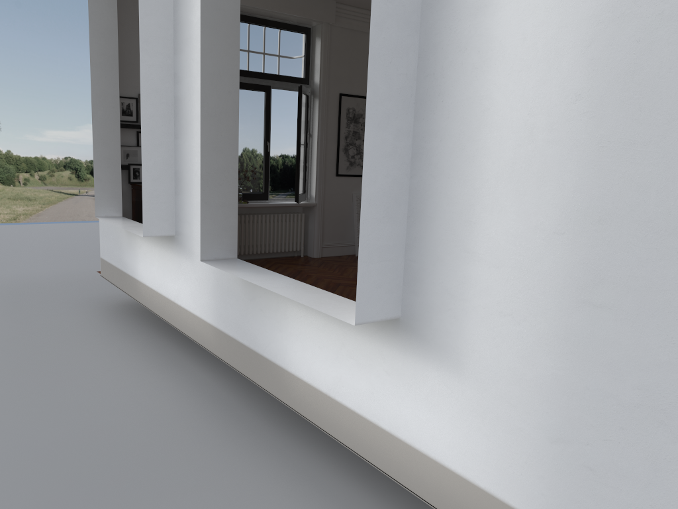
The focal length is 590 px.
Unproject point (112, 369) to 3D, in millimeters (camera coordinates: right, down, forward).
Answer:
(-2143, 967, 5563)

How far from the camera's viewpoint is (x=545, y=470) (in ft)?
7.80

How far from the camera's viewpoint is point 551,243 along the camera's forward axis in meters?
2.28

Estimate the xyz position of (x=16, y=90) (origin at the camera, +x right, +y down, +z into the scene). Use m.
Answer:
(-5.31, -2.91, 9.67)

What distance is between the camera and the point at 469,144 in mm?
2569

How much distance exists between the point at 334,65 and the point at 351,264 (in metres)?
3.16

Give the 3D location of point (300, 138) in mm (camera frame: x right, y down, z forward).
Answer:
(-581, -1927, 8812)

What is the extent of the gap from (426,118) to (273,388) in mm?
2265

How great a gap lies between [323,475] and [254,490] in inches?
18.7

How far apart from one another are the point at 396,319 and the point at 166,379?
3.09 m

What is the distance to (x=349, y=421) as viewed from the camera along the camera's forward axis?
3449 mm

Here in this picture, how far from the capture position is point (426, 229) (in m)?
2.82

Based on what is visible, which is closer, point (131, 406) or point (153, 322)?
point (131, 406)

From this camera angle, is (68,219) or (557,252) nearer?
(557,252)

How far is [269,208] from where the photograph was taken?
949 centimetres

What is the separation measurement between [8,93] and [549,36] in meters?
9.85

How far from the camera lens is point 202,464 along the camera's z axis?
3955 millimetres

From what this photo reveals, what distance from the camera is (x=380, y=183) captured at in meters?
2.78

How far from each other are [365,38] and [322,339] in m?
7.27

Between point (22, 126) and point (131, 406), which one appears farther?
point (22, 126)

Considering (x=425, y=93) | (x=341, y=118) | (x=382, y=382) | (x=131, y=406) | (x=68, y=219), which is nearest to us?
(x=425, y=93)

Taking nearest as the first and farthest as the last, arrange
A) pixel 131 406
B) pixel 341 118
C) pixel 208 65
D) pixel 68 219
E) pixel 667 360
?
pixel 667 360, pixel 208 65, pixel 131 406, pixel 341 118, pixel 68 219

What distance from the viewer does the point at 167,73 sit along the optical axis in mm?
5174
